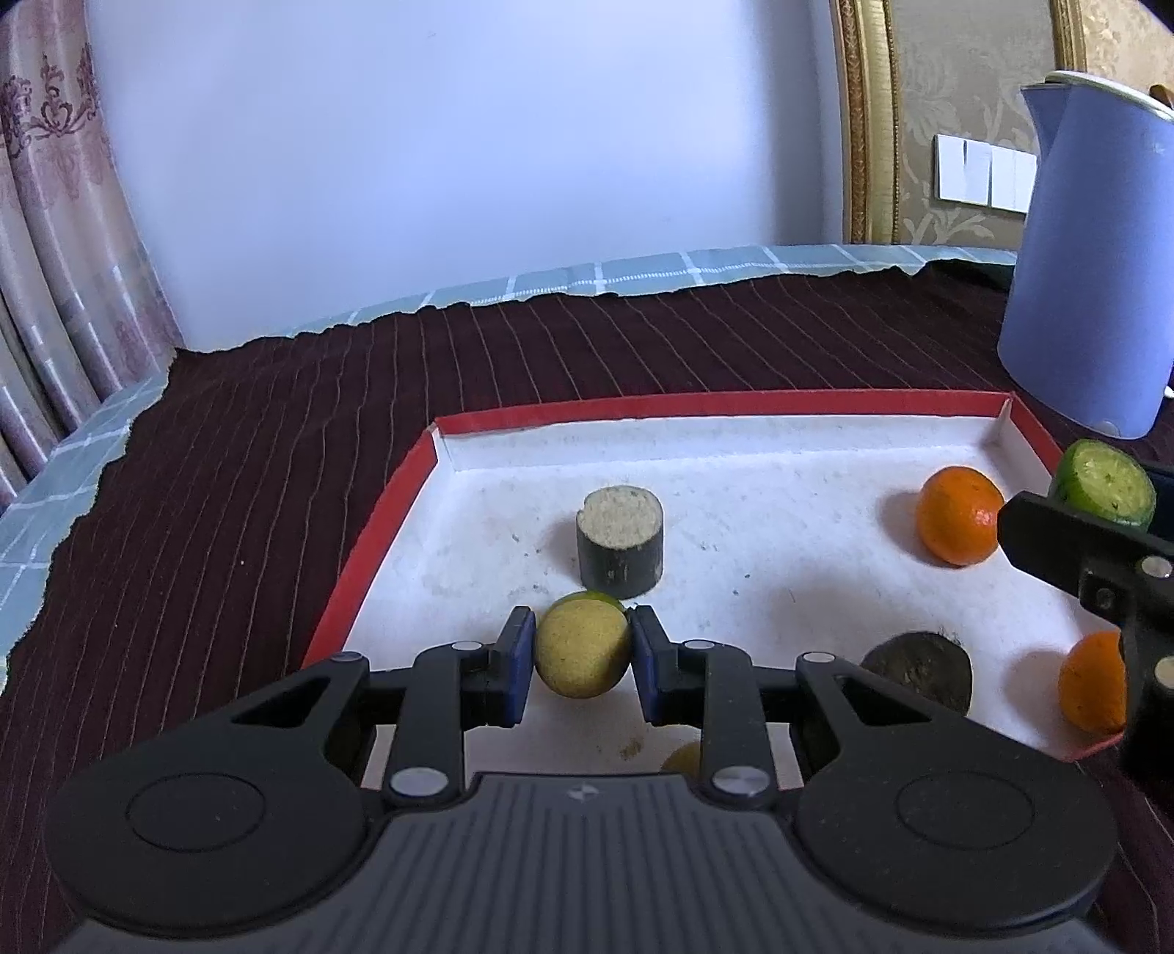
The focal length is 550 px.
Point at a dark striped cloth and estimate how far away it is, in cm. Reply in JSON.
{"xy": [189, 591], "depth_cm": 24.8}
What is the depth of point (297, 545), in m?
0.265
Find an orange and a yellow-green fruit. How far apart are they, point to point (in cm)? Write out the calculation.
Orange: pixel (960, 501), depth ≈ 18.0 cm
Yellow-green fruit: pixel (580, 643), depth ≈ 12.9 cm
Offset in the image plane ≈ 15.3 cm
Depth offset = 18.0 − 12.9 = 5.1 cm
Straight-line distance = √(offset in the image plane² + depth offset²) = √(15.3² + 5.1²) = 16.1 cm
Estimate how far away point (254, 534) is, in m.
0.277
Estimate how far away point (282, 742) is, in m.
0.065
